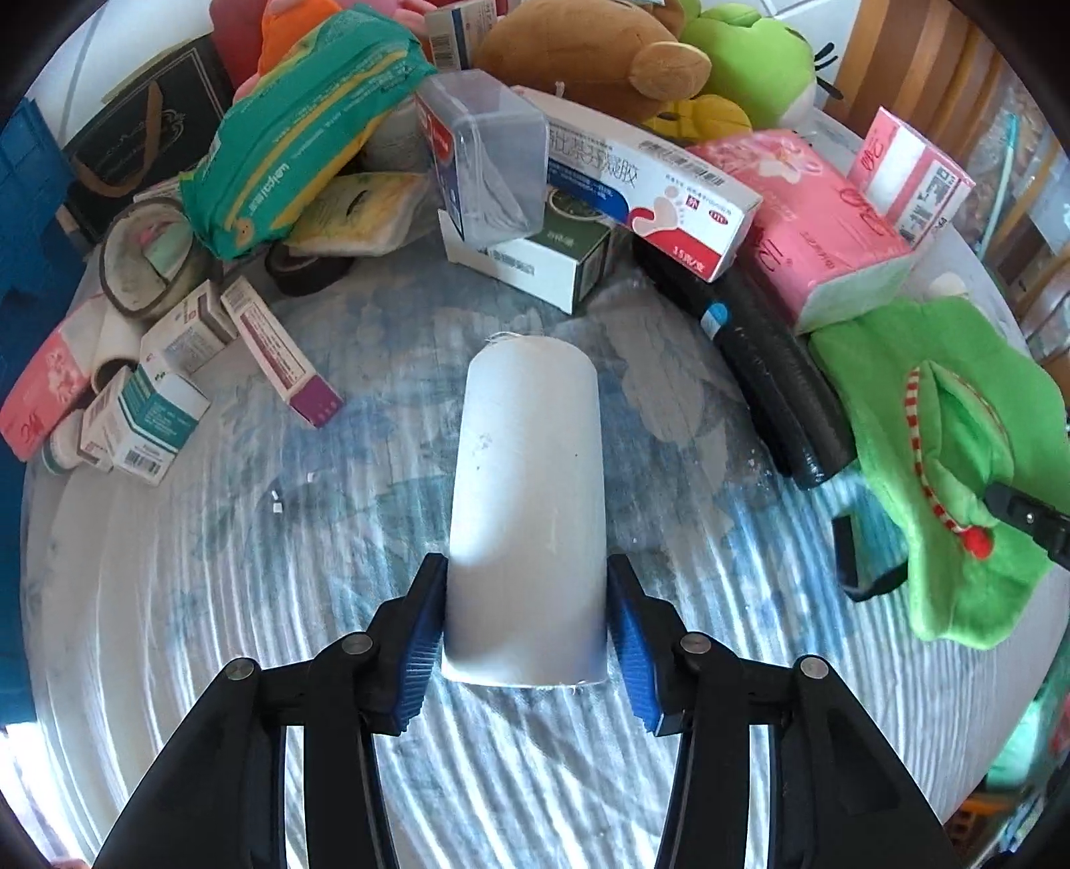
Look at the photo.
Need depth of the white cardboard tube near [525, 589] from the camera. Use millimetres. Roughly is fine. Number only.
91
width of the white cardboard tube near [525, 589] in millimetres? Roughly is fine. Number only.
40
